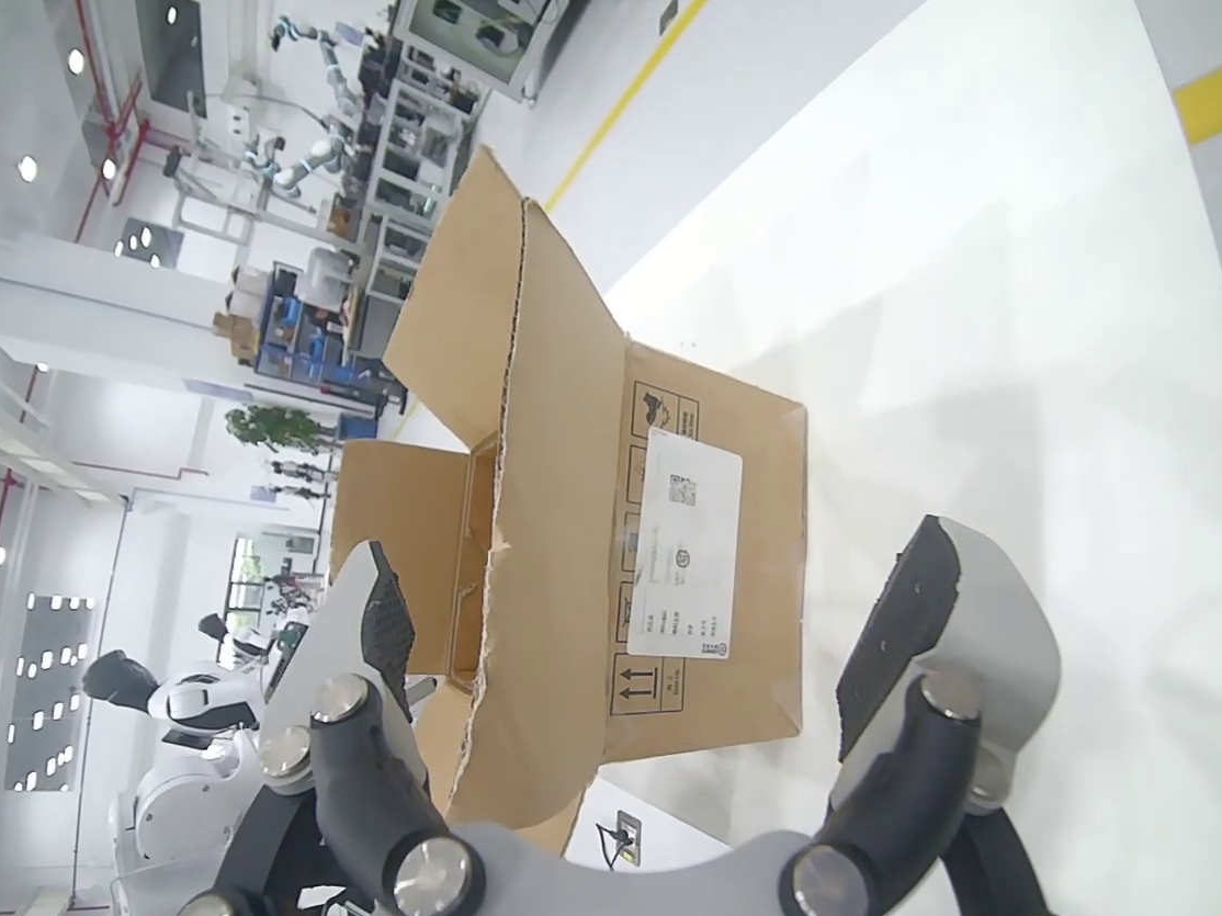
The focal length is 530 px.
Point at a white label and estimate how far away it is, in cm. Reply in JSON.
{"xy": [690, 506], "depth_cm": 31.0}
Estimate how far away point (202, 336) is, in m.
4.658
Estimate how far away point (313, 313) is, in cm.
464.0
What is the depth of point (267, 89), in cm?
452.4
